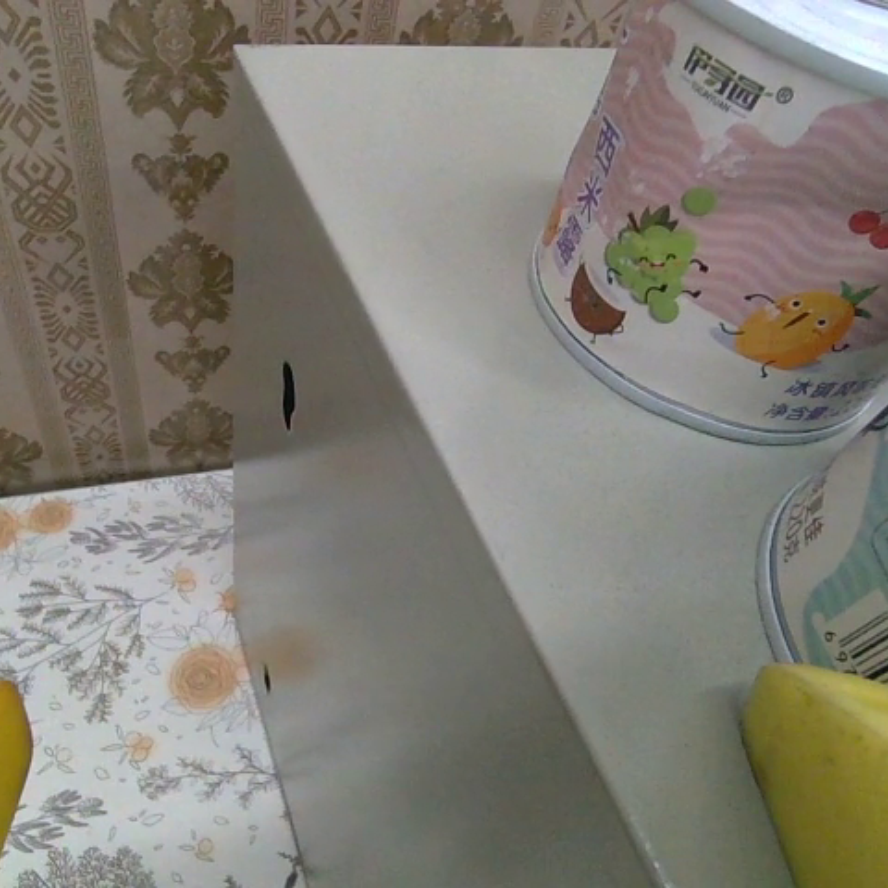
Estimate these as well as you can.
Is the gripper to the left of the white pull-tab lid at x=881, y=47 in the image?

Yes.

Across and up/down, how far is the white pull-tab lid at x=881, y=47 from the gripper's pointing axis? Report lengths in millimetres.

64 millimeters right / 78 millimeters up.

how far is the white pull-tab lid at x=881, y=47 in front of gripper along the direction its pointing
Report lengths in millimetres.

37 millimeters.

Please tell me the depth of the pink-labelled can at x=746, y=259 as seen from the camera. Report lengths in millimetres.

108 millimeters.

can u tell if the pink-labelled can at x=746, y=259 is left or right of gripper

Right.

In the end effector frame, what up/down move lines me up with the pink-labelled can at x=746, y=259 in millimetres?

50 millimeters up.

